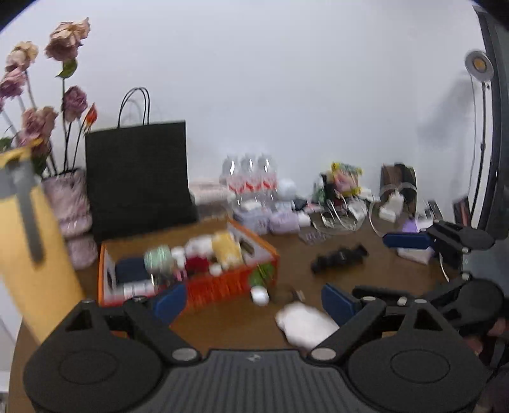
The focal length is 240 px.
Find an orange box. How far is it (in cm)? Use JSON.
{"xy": [222, 284], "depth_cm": 38.4}
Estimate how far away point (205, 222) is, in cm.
57.2
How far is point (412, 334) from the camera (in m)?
0.060
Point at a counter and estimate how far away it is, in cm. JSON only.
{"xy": [222, 327], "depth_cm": 34.8}
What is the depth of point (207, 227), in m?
0.574
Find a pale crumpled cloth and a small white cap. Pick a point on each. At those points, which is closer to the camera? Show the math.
Pale crumpled cloth: at (305, 325), depth ~ 33.8 cm
Small white cap: at (259, 295), depth ~ 41.2 cm
Compare the depths: 33.8 < 41.2
Closer to the camera: pale crumpled cloth
